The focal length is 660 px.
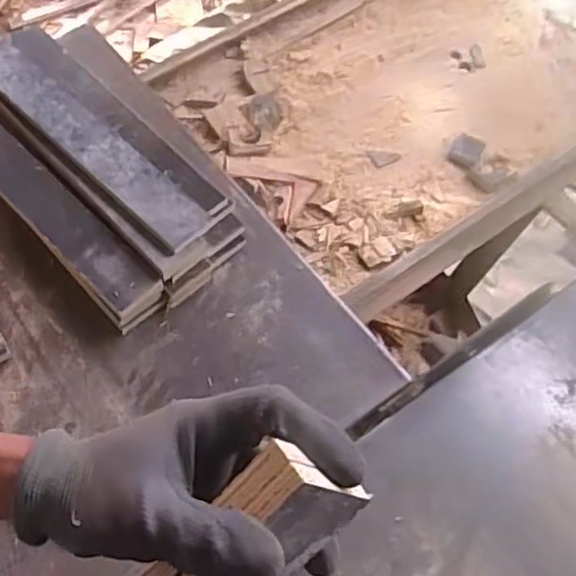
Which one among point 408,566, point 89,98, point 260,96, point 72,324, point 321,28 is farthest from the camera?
point 321,28

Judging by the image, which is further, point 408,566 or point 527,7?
point 527,7

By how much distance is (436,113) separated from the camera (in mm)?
1136

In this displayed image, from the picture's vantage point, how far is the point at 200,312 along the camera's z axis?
31.25 inches

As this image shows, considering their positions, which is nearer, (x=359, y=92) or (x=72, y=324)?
(x=72, y=324)

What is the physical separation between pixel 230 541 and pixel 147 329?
543mm

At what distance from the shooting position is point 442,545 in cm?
70.6

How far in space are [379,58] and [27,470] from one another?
104.3 cm

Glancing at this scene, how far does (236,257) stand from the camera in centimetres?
83.8

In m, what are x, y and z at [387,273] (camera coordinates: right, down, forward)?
(0.124, -0.017, 0.927)

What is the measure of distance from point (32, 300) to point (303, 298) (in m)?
0.333

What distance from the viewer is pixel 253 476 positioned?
0.928ft

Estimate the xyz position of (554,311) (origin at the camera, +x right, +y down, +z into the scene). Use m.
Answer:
(0.309, 0.032, 0.863)

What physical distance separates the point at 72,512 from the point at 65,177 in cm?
59.0

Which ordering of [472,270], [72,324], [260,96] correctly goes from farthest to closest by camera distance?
[472,270] → [260,96] → [72,324]

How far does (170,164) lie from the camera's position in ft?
2.693

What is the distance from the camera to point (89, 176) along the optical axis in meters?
0.782

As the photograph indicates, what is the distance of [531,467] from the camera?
0.768 meters

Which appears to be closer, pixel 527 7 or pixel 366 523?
pixel 366 523

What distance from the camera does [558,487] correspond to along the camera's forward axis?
0.759 m

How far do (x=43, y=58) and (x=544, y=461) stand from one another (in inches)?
31.95

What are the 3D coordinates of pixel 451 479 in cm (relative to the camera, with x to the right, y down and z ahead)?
(17.0, 20.9, 74.4)

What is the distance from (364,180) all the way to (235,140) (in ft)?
0.667
